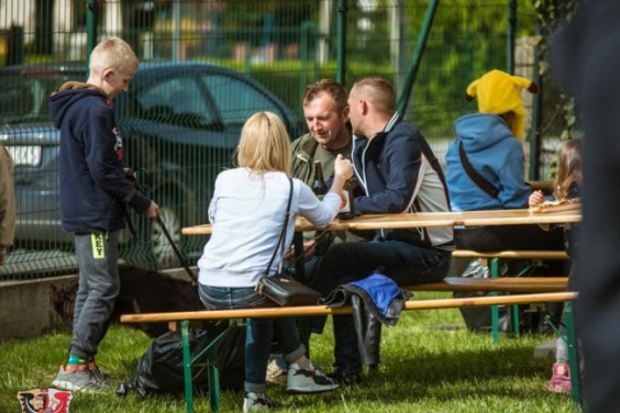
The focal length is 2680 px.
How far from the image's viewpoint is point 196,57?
19.7m

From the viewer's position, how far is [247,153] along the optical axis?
12900mm

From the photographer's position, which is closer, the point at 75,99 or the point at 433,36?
the point at 75,99

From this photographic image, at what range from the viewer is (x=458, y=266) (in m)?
18.9

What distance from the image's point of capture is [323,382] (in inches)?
529

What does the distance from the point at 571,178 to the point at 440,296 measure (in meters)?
7.24

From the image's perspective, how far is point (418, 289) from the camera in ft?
46.1

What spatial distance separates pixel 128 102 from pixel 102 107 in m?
4.82

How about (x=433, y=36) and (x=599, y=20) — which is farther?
(x=433, y=36)

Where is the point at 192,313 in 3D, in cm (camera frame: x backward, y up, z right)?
(-1266, -51, -55)

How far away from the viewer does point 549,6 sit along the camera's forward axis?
24.1 meters

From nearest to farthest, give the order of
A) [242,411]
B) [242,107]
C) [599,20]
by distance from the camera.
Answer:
[599,20]
[242,411]
[242,107]

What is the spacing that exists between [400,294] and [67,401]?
170 centimetres

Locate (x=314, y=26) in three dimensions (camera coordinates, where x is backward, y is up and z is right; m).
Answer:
(-20.89, 1.40, 0.04)

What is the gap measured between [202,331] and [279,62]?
766cm

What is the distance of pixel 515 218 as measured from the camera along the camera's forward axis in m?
13.4

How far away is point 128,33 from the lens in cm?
1849

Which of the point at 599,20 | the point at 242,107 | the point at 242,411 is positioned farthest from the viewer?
the point at 242,107

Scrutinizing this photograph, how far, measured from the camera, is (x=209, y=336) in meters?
13.3

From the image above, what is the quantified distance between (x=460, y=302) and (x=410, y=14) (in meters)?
10.9

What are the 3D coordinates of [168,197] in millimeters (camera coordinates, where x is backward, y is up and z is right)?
(-19620, 68, -1034)

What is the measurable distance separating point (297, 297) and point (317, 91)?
8.97 feet

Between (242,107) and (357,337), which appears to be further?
(242,107)
